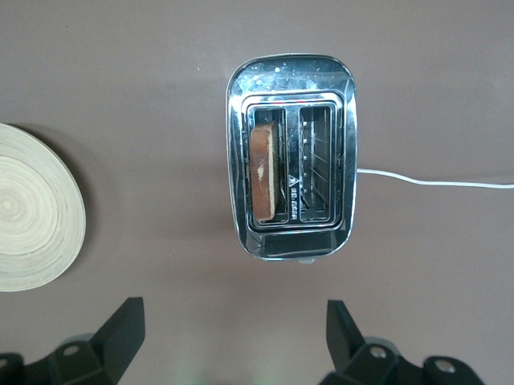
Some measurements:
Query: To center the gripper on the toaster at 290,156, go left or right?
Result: right
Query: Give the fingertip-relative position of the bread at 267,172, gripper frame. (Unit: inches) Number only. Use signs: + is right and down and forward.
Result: [+0.8, -2.5, +6.4]
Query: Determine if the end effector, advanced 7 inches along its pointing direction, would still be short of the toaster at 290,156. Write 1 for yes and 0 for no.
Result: 1
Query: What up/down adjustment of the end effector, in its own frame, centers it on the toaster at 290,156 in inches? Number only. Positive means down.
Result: -3.1
